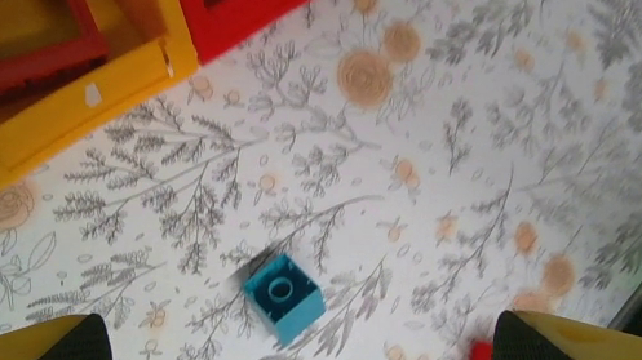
Which side of the yellow container @ <67, 88> would you tap to send it toward the middle of the picture, right or left? -> left
If you kept only the pixel columns with index above width / 2, would the part of the yellow container @ <67, 88> still be visible? -> no
